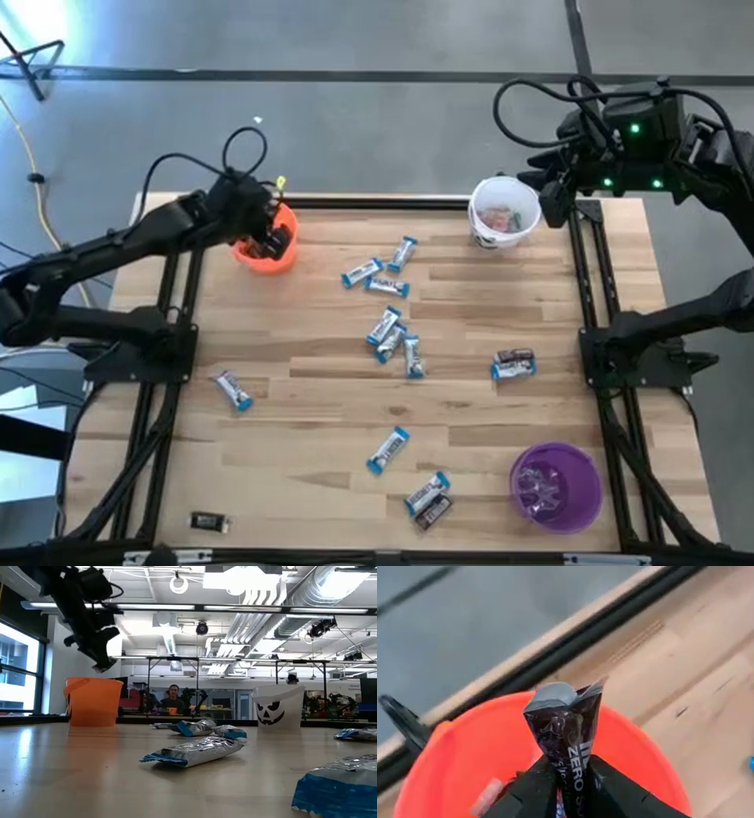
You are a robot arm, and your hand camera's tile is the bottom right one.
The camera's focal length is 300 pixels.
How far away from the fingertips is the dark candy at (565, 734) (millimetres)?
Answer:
30
